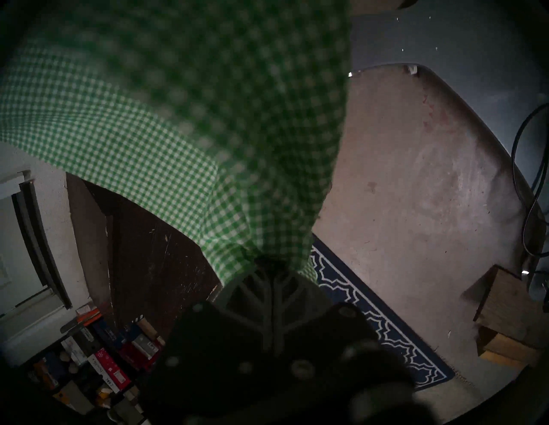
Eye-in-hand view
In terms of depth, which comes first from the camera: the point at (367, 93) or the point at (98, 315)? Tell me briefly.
The closer one is the point at (367, 93).
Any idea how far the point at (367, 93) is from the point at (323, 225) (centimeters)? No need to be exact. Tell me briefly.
They're about 34 cm apart.
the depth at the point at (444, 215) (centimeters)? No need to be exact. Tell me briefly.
The camera is 42 cm from the point at (444, 215).
